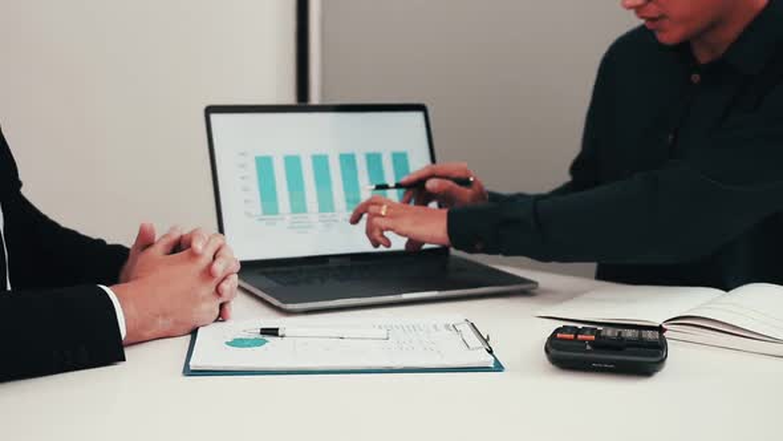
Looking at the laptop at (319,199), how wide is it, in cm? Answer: 31.0 centimetres
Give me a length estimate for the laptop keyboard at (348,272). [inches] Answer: 9.3 inches
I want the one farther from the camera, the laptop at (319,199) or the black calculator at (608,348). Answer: the laptop
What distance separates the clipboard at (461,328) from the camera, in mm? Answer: 1413 millimetres
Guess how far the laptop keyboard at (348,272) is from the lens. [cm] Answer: 170.8 centimetres
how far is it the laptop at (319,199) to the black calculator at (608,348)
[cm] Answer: 58.8 centimetres
